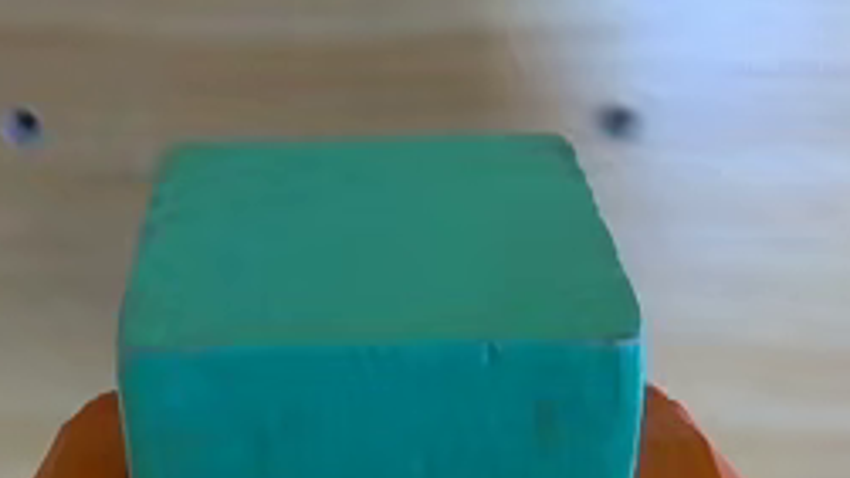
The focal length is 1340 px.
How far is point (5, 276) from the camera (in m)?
0.163
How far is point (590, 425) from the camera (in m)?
0.105
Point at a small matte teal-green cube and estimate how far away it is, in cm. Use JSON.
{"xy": [377, 418], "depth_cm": 10.5}
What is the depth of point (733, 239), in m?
0.157
